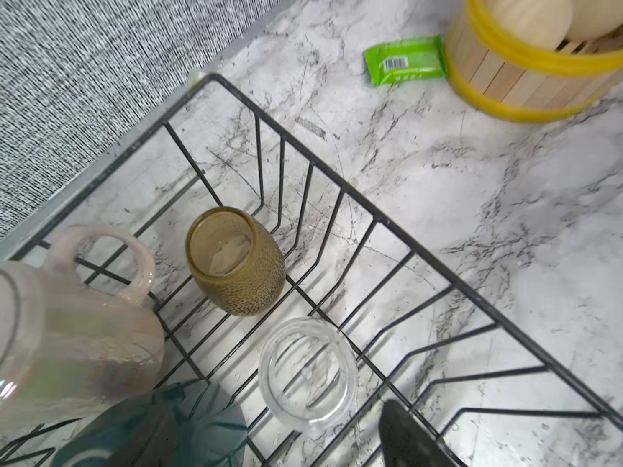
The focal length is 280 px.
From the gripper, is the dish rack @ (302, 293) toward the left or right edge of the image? Right
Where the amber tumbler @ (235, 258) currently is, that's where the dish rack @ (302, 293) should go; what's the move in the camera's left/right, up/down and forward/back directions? 4.9cm to the left, then 2.9cm up, then 6.5cm back
